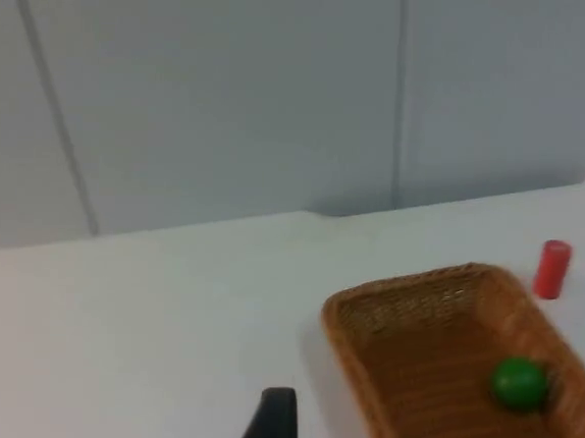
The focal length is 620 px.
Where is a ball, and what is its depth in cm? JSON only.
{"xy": [519, 383], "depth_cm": 53.2}
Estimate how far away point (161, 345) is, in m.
0.646
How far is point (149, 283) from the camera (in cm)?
73.5
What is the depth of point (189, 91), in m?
0.724
